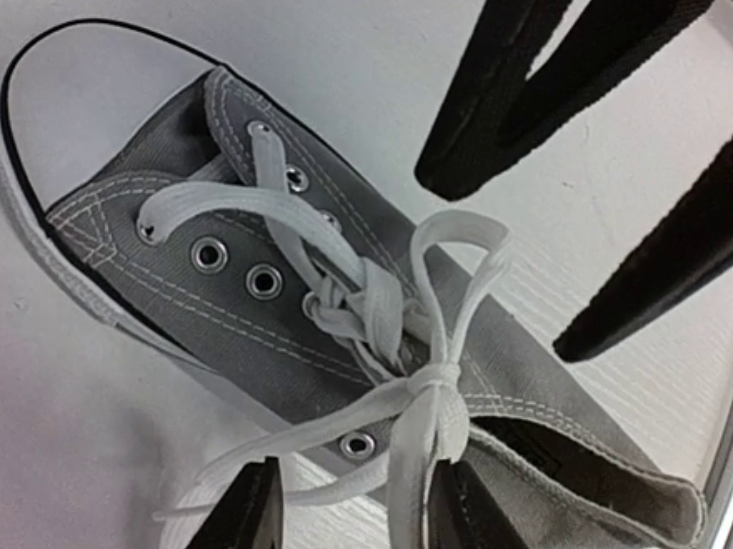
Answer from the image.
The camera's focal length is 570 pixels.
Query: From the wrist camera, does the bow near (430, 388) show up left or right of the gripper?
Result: Pretty sure it's right.
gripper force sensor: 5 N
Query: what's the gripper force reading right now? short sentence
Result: The gripper force sensor reads 5 N.
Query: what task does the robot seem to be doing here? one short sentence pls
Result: It seems to be tying or untying the laces on a shoe.
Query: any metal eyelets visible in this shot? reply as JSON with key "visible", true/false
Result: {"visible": true}
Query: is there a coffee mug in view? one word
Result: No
